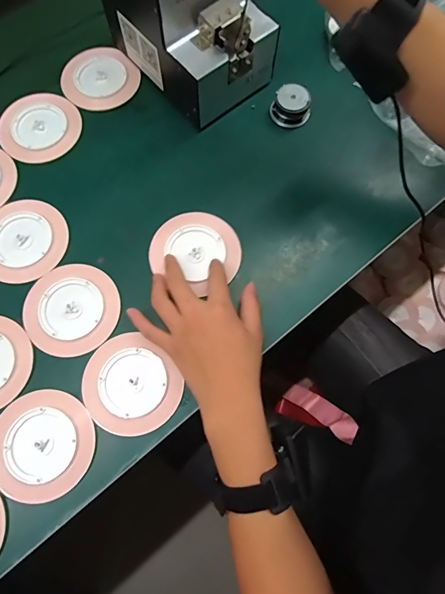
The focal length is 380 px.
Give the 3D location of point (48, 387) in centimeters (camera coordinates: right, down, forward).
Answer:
(-17.7, 9.3, 39.1)

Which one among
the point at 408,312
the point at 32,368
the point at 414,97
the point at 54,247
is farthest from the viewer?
the point at 408,312

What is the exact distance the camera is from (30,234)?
44.0 centimetres

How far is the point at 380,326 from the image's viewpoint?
57.7 cm

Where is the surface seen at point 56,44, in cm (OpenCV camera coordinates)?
(-22.9, -34.7, 52.8)

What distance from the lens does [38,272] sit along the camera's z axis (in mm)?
429

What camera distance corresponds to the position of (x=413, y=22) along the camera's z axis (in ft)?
1.01

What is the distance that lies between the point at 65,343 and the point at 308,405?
14.44 inches

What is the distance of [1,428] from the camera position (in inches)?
14.97

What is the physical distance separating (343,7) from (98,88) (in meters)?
0.32

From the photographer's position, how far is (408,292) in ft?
2.85

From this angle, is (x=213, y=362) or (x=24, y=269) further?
(x=24, y=269)

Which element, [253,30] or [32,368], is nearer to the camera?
[32,368]

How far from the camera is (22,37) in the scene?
53.8 centimetres

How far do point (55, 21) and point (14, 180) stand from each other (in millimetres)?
251

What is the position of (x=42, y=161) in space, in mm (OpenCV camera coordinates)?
(-223, -167, 474)

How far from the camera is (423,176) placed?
0.47 meters

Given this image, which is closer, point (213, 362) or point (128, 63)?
point (213, 362)

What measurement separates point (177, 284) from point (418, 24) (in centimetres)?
29.9

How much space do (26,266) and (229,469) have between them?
1.003 ft

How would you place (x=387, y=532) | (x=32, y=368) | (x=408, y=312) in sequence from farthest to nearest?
(x=408, y=312) > (x=32, y=368) > (x=387, y=532)

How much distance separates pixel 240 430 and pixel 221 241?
8.23 inches

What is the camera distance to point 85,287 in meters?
0.42
